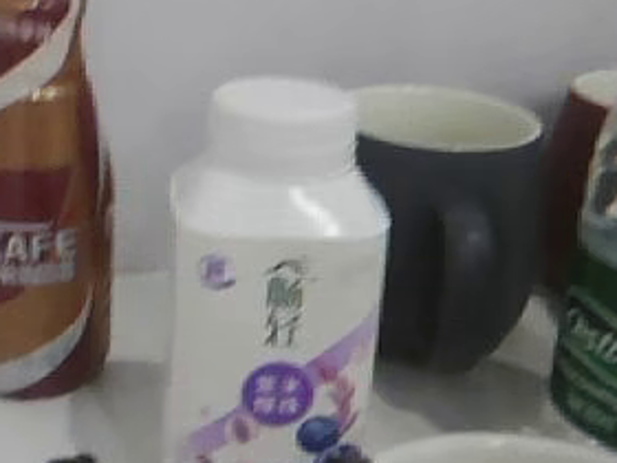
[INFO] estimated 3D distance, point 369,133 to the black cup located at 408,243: 2.6 inches
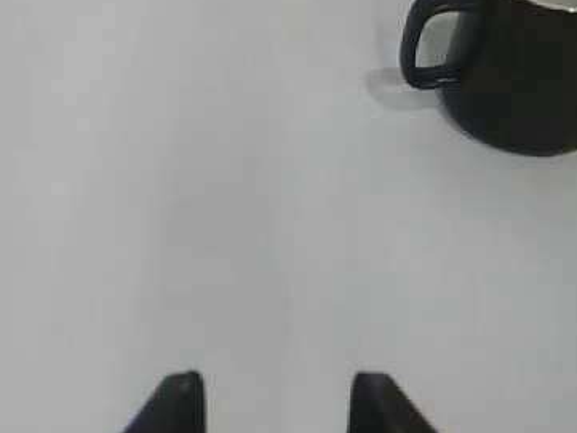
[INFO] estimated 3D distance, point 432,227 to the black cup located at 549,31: 4.0 inches
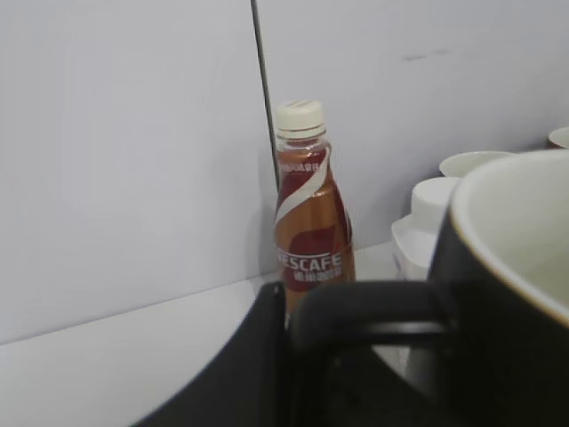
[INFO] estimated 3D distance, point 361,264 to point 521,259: 10.7 inches
